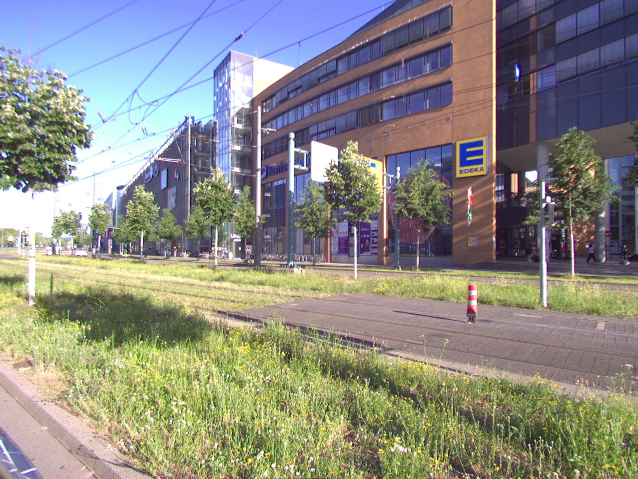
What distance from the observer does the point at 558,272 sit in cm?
2792

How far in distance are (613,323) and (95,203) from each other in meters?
46.8

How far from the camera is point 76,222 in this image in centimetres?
4811

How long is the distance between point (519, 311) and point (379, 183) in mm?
8238

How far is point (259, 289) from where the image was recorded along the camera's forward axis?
1598cm

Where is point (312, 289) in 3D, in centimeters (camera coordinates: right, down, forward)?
(-26, 192, 1586)

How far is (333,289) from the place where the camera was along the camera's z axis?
15.8 m

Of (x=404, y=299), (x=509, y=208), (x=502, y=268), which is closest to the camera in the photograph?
(x=404, y=299)

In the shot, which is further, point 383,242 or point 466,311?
point 383,242

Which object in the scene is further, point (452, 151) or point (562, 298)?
point (452, 151)

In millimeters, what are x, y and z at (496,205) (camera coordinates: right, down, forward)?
(14232, -2623, 32225)

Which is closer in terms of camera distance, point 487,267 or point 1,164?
point 1,164

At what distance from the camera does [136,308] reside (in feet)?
31.2

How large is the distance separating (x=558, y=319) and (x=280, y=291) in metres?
9.06

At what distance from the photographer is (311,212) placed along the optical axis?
117 feet

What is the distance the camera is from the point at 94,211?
133 ft

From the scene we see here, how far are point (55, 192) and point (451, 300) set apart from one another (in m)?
11.1

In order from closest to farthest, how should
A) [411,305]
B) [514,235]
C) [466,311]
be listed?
[466,311] → [411,305] → [514,235]

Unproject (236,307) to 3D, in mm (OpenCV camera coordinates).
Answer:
(-2318, 1844, 11147)

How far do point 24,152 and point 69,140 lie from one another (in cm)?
91

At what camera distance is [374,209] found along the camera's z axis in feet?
57.5

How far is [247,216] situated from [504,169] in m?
27.7

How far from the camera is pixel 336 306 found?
11.1m
